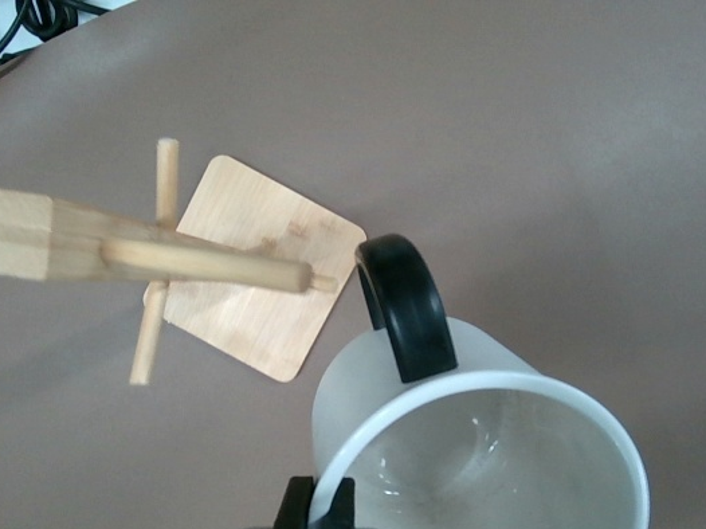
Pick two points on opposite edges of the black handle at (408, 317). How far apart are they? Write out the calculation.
True size ~ 4.3 cm
Edges: (382, 237), (428, 376)
Size in pixels = sqrt((428 - 382)**2 + (376 - 237)**2) = 146 px
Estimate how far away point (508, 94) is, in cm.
47.1
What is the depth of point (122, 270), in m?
0.198
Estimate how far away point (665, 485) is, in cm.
49.5
